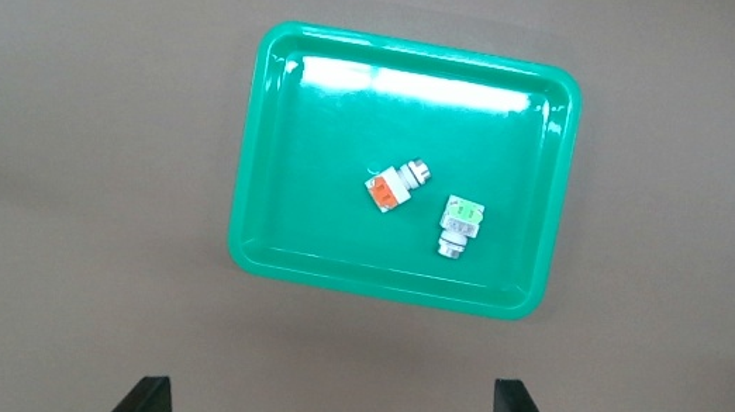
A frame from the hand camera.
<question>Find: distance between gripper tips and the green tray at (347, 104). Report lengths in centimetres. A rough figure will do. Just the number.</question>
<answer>44</answer>
